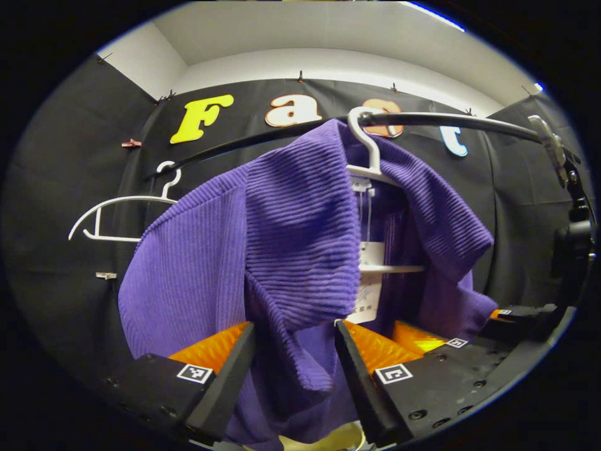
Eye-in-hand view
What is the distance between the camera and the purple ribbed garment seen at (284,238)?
~0.123 m
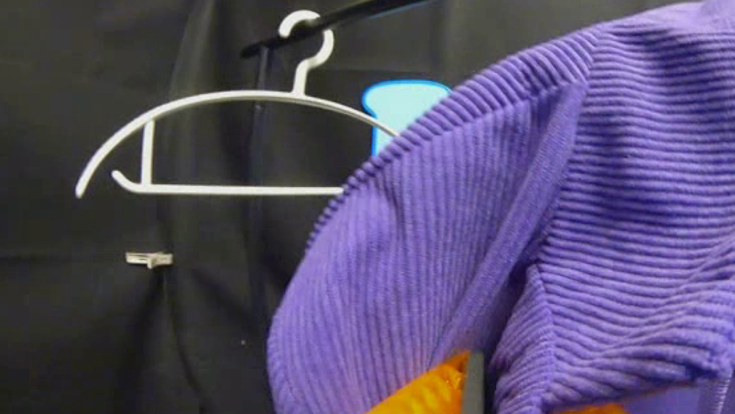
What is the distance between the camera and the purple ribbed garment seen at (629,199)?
~0.095 m
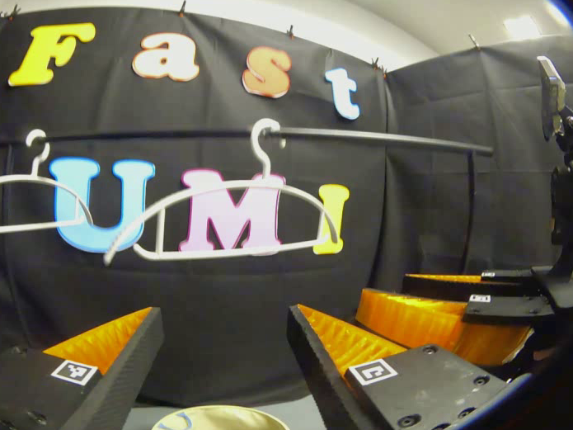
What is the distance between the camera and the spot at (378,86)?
~1.185 m
